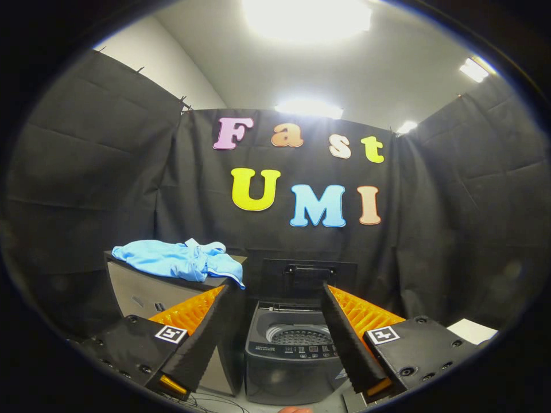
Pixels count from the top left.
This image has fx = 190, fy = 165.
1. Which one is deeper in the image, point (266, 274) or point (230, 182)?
point (230, 182)
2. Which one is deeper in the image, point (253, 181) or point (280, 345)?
point (253, 181)
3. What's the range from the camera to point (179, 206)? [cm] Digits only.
107.0
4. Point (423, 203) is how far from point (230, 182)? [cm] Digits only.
127.2
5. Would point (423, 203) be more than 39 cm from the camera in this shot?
yes
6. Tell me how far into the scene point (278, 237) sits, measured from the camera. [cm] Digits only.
112.5
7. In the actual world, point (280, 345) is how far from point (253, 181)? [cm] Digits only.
105.3
